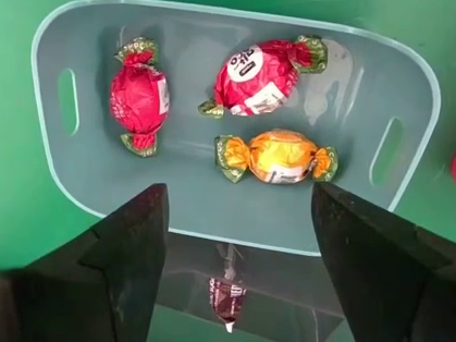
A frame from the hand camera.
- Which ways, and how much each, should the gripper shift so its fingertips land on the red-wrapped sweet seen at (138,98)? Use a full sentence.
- Relative to the gripper's fingertips, the red-wrapped sweet seen at (138,98) is positioned 4.4 cm left, 1.4 cm up and 8.2 cm forward.
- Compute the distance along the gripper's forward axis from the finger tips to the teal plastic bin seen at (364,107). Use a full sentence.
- To be level with the teal plastic bin, the gripper must still advance 7.7 cm.
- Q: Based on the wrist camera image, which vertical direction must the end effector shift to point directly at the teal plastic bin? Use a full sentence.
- To point straight at the teal plastic bin, the robot's hand shifts in its camera picture up.
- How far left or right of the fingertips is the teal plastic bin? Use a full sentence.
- The horizontal offset in the image from the tool tip to the teal plastic bin is 7.0 cm right.
